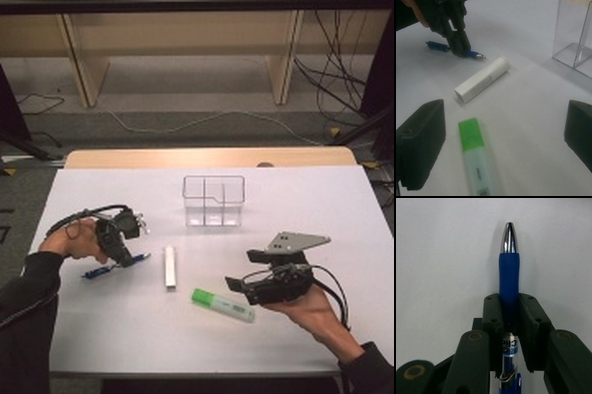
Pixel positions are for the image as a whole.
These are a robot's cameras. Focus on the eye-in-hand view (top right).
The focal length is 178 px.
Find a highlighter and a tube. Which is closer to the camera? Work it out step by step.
Highlighter: at (477, 162), depth ≈ 17.7 cm
Tube: at (481, 85), depth ≈ 25.1 cm
Depths: 17.7 < 25.1
Answer: highlighter
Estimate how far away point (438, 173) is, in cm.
19.1
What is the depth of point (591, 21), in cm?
20.0
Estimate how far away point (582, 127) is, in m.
0.085
